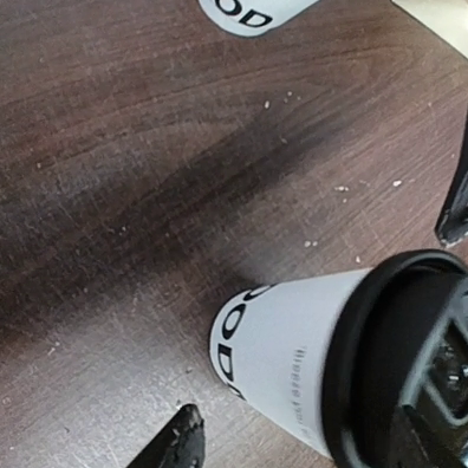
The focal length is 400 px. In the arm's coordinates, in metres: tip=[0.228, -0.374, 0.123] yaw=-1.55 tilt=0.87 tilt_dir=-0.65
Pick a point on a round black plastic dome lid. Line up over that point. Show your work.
Round black plastic dome lid: at (408, 267)
Spot straight below the gripper: (164, 365)
Offset right in the image ≈ 0.043 m
Offset up in the image ≈ 0.044 m
Image right, in the arm's axes = (cos(yaw), sin(yaw)) = (cos(-1.55), sin(-1.55)) = (0.021, -1.000)
Image up, in the arm's axes = (-sin(yaw), cos(yaw)) = (1.000, 0.021)
Move = offset right × image right + offset up × image up = 0.043 × (0.021, -1.000) + 0.044 × (1.000, 0.021) = (0.045, -0.042) m
New position = tip + move = (0.228, -0.374) + (0.045, -0.042) = (0.273, -0.416) m
Length of the move = √(0.045² + (-0.042)²) = 0.062 m
Lined up before moving (within 0.02 m)? 0.062 ≥ 0.02, so no
